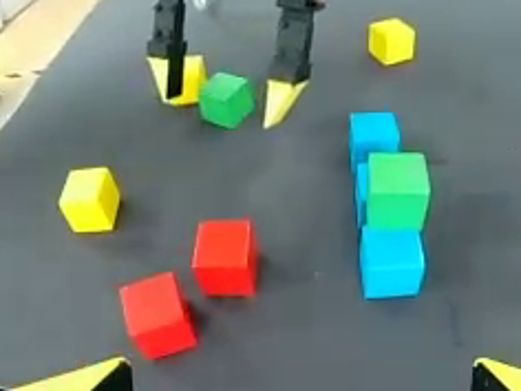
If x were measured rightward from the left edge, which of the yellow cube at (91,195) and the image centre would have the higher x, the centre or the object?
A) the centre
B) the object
A)

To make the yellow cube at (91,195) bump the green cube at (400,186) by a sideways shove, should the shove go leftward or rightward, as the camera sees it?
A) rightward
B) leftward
A)

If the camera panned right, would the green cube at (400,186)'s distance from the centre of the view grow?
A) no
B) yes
A)

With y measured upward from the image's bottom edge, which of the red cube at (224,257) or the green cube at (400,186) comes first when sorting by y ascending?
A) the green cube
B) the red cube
B)

